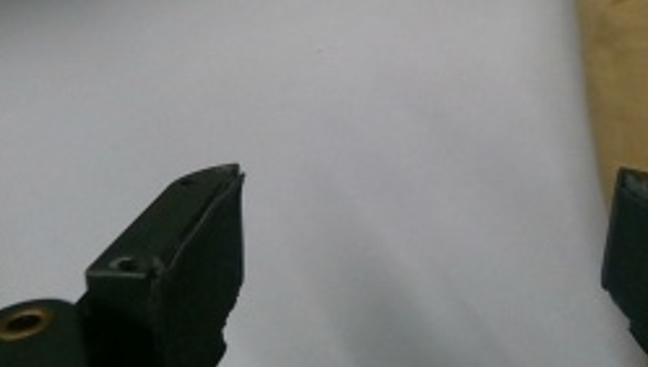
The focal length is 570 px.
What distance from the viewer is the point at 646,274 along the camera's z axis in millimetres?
83

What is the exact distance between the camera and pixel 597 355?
0.431 feet

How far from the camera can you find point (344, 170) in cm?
17.9

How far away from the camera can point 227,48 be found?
22.5cm

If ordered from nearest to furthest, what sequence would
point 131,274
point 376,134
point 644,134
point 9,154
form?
point 131,274 → point 644,134 → point 376,134 → point 9,154

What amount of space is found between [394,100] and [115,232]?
0.100 meters

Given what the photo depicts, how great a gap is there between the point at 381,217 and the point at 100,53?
5.81 inches

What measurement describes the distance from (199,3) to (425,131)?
0.408 feet

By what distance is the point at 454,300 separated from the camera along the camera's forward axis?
0.147 meters

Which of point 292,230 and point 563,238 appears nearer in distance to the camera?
point 563,238

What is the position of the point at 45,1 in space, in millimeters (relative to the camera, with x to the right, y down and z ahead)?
(-130, -86, 272)

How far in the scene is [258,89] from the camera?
208 millimetres

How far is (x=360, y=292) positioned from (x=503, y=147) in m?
0.063

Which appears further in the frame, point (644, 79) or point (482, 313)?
point (644, 79)

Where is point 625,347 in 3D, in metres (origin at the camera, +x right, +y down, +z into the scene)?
(0.072, 0.039, 0.131)

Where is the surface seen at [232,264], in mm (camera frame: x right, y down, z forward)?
(-14, 13, 94)

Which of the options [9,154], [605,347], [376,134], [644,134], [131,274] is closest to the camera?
[131,274]

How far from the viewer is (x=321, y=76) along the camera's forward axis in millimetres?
205

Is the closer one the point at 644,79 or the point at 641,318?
the point at 641,318

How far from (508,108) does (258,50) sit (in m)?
0.098

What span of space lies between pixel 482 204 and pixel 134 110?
0.133 metres

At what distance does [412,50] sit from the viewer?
202 millimetres

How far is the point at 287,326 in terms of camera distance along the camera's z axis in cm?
15.4
